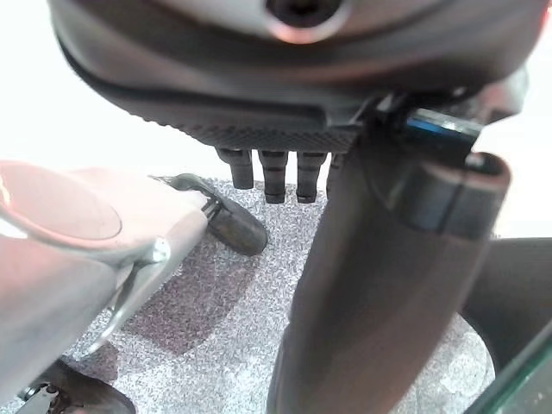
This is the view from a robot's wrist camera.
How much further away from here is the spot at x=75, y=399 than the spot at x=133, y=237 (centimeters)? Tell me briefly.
Looks like 22.6 cm.
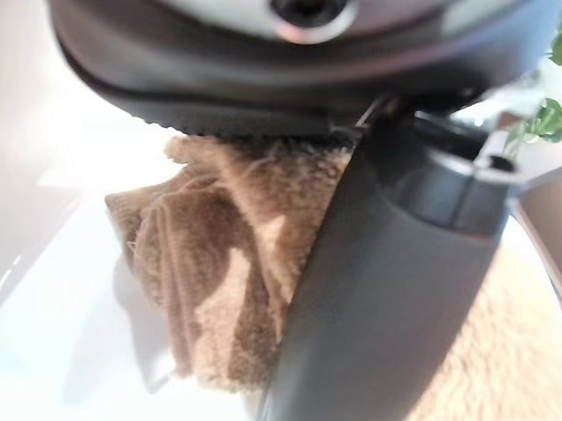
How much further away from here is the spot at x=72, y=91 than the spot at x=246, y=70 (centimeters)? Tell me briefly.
Looks like 7.4 cm.
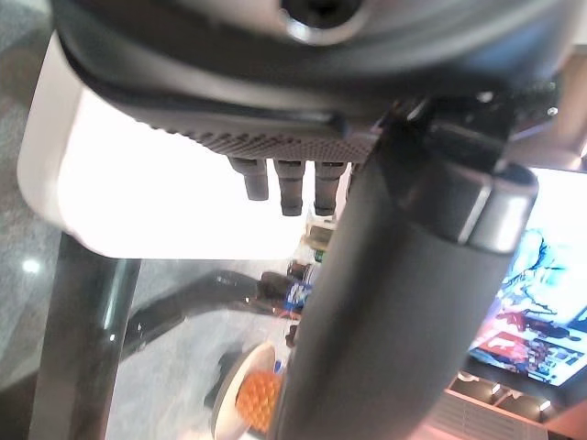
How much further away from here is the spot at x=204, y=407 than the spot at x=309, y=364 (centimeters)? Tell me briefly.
Looks like 39.6 cm.
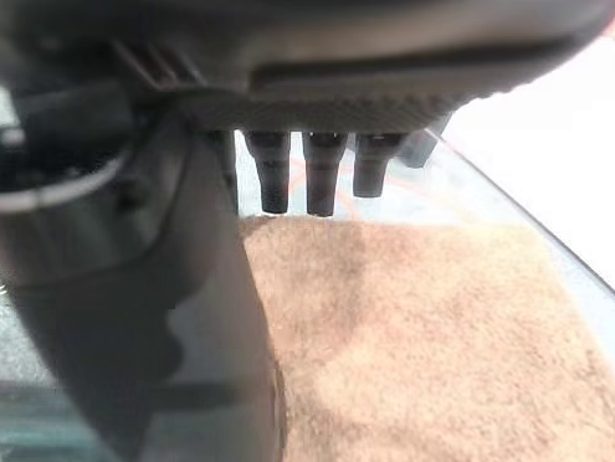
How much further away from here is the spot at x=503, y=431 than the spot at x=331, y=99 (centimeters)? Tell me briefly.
Looks like 11.4 cm.
